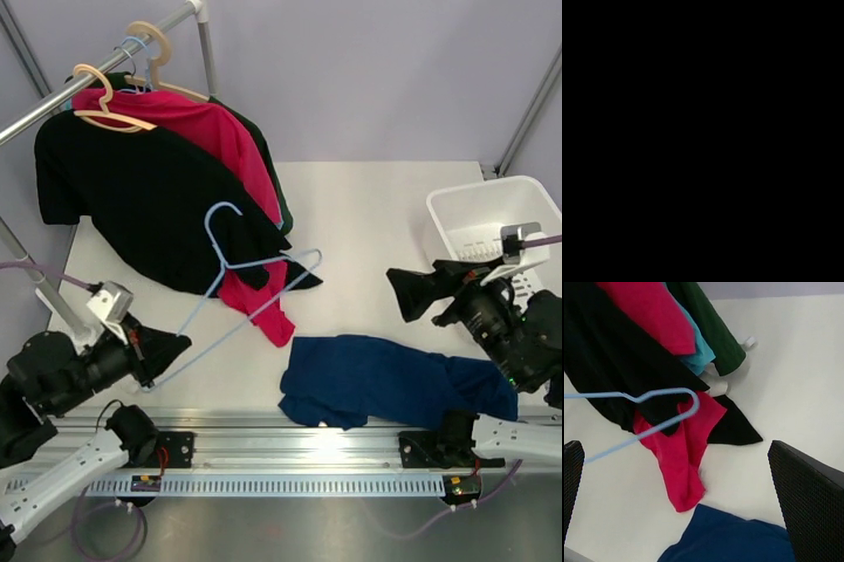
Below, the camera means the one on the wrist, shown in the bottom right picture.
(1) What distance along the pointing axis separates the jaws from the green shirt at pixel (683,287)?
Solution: Close to 39.6 centimeters.
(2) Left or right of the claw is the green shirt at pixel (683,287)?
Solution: Right, as far as I can tell.
